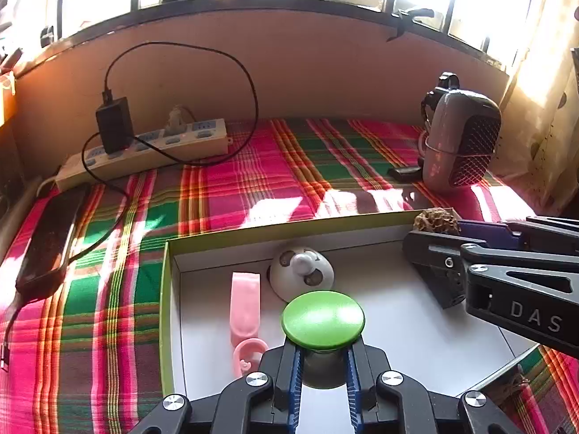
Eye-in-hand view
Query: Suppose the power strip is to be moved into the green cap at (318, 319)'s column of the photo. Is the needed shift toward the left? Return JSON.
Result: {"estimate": "no"}
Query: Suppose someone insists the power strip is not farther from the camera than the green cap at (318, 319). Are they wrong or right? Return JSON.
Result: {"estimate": "wrong"}
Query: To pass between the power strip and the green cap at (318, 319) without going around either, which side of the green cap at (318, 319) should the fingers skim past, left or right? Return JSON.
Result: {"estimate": "left"}
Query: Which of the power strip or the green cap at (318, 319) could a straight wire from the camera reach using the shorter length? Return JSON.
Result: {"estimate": "the green cap"}
